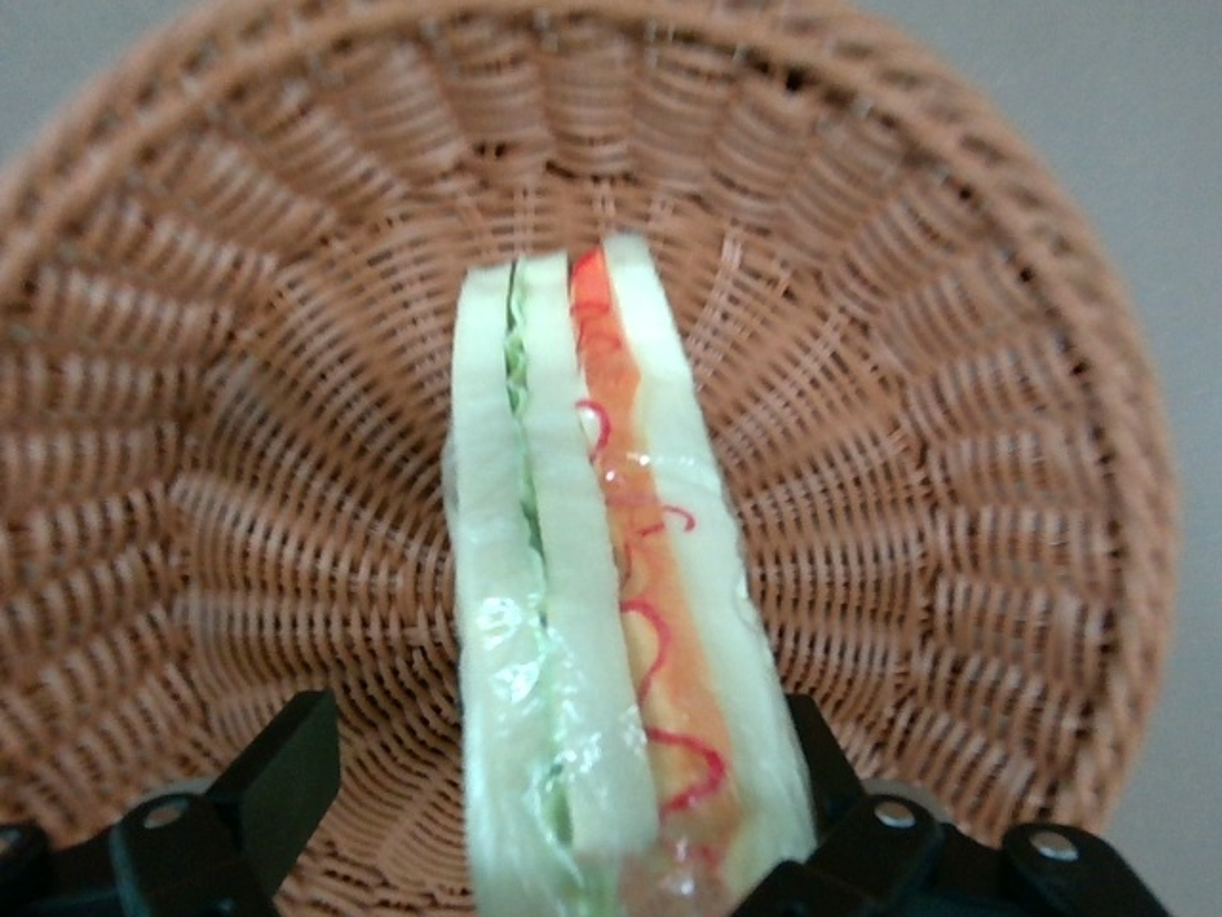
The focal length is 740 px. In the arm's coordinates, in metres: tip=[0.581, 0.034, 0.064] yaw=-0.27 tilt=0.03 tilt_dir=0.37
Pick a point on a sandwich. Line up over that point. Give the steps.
Sandwich: pixel (613, 574)
Where the gripper would land: (568, 627)
Offset right in the picture ≈ 0.011 m
Offset up in the picture ≈ 0.042 m
Picture right, in the arm's axes = (cos(yaw), sin(yaw)) = (cos(-0.27), sin(-0.27)) = (0.964, -0.267)
Picture up, in the arm's axes = (-sin(yaw), cos(yaw)) = (0.267, 0.964)
Move = offset right * picture right + offset up * picture up = 0.011 * (0.964, -0.267) + 0.042 * (0.267, 0.964) = (0.022, 0.038) m
Goal = tip + move = (0.581, 0.034) + (0.022, 0.038) = (0.603, 0.072) m
Length of the move = sqrt(0.022^2 + 0.038^2) = 0.044 m
Already lined up (within 0.02 m)? 0.044 >= 0.02, so no
